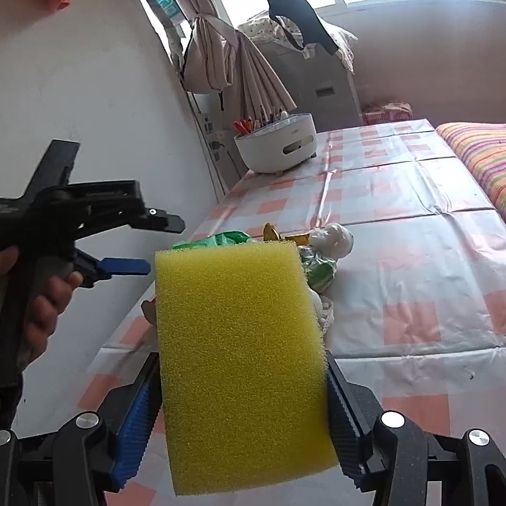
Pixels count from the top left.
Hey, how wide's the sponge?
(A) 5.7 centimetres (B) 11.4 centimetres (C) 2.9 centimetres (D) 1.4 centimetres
A
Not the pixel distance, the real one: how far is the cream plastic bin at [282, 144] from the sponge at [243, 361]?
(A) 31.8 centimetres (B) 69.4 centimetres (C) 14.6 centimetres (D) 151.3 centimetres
B
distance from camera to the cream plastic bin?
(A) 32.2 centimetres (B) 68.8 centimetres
B
